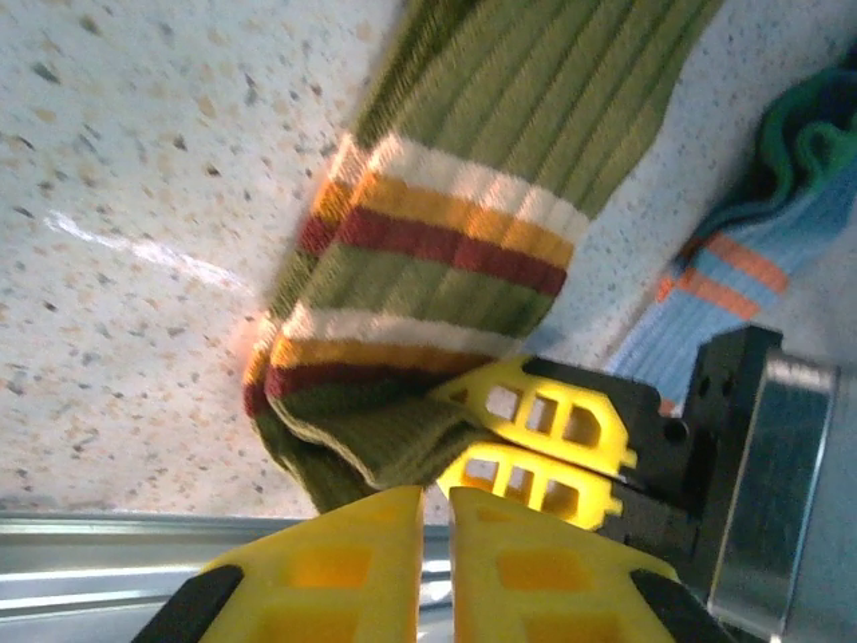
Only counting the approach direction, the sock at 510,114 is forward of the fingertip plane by 72 millimetres.
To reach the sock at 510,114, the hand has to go right.
